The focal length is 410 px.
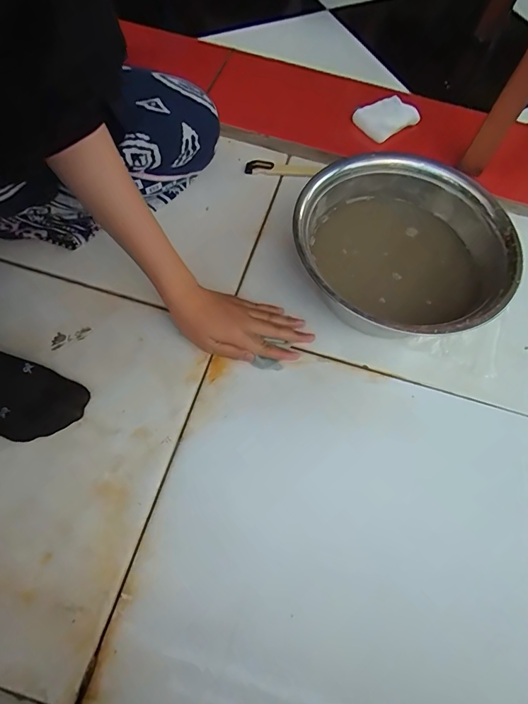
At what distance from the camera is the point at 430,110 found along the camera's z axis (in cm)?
72.7

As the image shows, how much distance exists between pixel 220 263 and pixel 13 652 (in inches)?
21.63

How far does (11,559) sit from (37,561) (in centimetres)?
2.6

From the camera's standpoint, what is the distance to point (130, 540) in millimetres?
412

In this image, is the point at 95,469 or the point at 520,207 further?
the point at 520,207

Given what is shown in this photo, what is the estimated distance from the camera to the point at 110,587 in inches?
15.44

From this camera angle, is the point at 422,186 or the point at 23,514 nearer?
the point at 23,514

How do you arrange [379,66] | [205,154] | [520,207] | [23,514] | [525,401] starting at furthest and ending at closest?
[379,66], [520,207], [205,154], [525,401], [23,514]

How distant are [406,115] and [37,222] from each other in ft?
1.92

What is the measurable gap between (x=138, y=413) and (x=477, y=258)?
0.47m

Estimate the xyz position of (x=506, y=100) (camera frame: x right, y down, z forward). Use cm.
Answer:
(32.4, -33.6, 54.8)

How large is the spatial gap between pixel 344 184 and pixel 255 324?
233 millimetres

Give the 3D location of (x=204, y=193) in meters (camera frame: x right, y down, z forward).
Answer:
(-0.099, -0.262, 0.678)

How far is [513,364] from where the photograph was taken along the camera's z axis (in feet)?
1.75

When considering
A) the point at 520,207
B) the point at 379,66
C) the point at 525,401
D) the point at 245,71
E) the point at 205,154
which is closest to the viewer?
the point at 525,401

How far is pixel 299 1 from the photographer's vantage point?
1.25m

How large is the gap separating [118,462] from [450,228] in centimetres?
51.8

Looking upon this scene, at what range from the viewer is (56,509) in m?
0.41

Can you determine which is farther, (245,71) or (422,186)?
(245,71)

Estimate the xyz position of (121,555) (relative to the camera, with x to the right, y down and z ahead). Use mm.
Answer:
(-141, 201, 405)

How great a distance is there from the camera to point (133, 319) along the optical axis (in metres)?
0.51

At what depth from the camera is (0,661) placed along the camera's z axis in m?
0.36

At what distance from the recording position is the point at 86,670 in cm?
36.6
